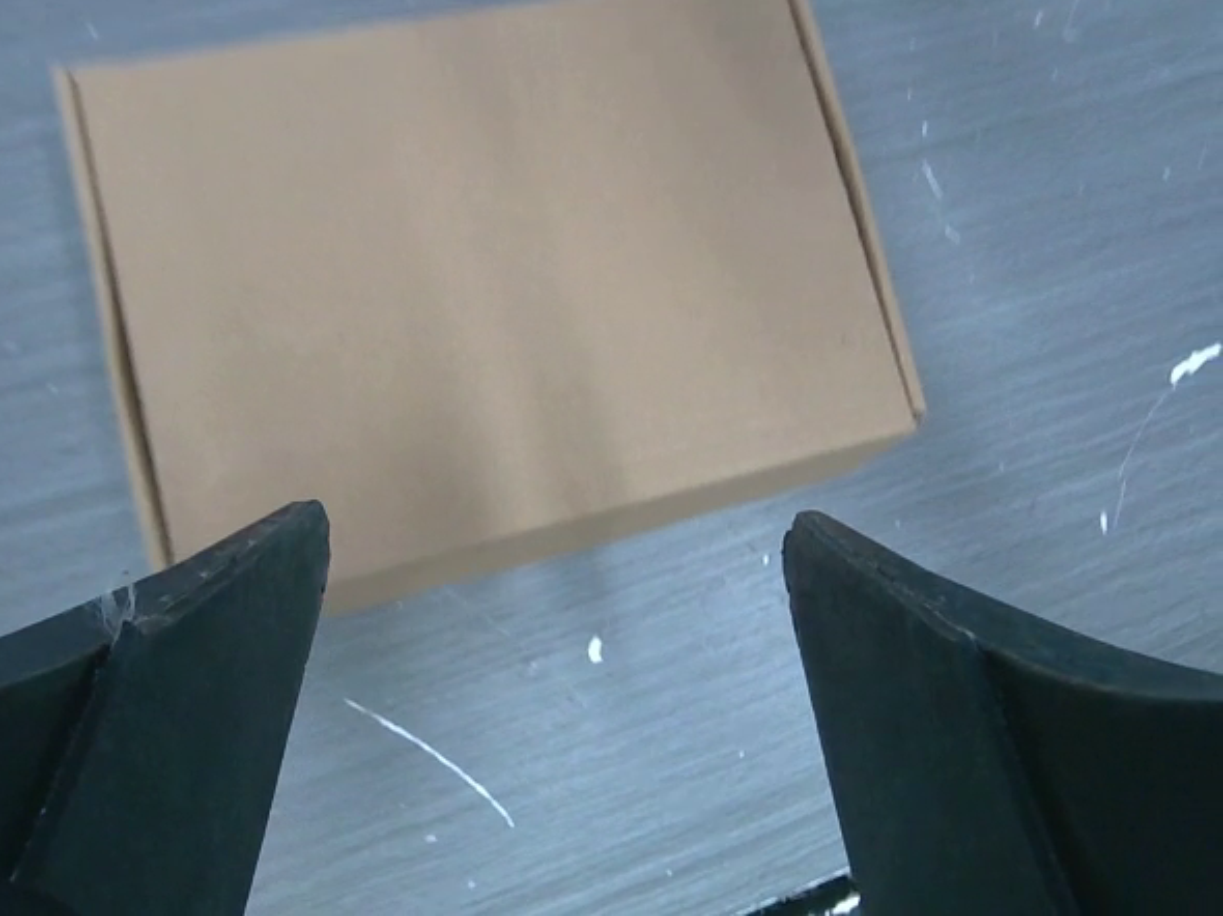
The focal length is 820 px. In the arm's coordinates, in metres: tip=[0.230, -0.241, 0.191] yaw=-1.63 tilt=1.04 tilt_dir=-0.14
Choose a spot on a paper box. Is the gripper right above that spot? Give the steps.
Paper box: at (488, 274)
Where the gripper would land: (501, 529)
Error right in the picture: about -0.006 m
Error up in the picture: about 0.084 m
Picture right, in the arm's axes = (cos(yaw), sin(yaw)) = (cos(-1.63), sin(-1.63)) = (-0.059, -0.998)
Picture up, in the arm's axes = (-sin(yaw), cos(yaw)) = (0.998, -0.059)
Move = error right * picture right + error up * picture up = -0.006 * (-0.059, -0.998) + 0.084 * (0.998, -0.059) = (0.084, 0.001) m
Goal = tip + move = (0.230, -0.241) + (0.084, 0.001) = (0.314, -0.240) m
Length of the move = sqrt(0.084^2 + 0.001^2) = 0.084 m
Lined up (within 0.02 m)? 0.084 >= 0.02, so no
